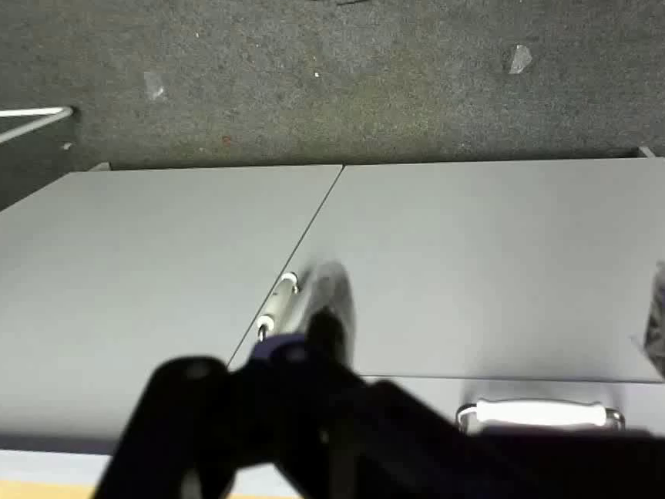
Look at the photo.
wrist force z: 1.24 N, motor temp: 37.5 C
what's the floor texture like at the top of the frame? rough and speckled
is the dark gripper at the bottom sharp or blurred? It's blurred.
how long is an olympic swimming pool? 50 metres
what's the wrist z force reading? 1.24 N
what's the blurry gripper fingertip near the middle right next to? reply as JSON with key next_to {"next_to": "cabinet door handle"}
Assess if the point at (115,119) is at a larger distance from the camera than the point at (637,64). Yep.
Please compare the carpet at pixel (378,90) and the point at (526,241) and say which is nearer to the camera. The point at (526,241).
Say the depth of the point at (19,268). [millimetres] 852 mm.
